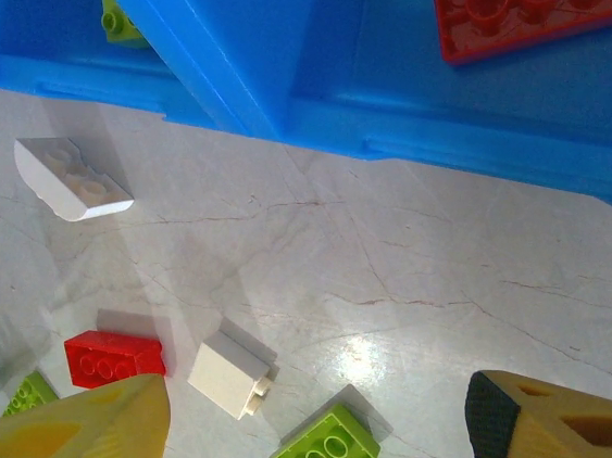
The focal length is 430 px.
How long would a straight line from the small red brick near column 113, row 357 to the white slope brick near column 72, row 178 be?
A: 11.1cm B: 5.3cm C: 16.0cm D: 7.7cm
=> A
How long would a straight line from the spot at column 230, row 112 to the white block near column 232, row 376 be?
A: 7.3cm B: 64.9cm C: 15.2cm D: 31.4cm
=> C
How long would a straight line from the spot at column 137, row 299 to the spot at column 352, row 155 be?
A: 38.4cm B: 14.0cm C: 19.5cm D: 27.4cm
=> C
How long would a straight line from the spot at column 217, row 14 to the spot at column 69, row 258 be?
A: 24.9cm B: 37.8cm C: 10.8cm D: 16.4cm
=> A
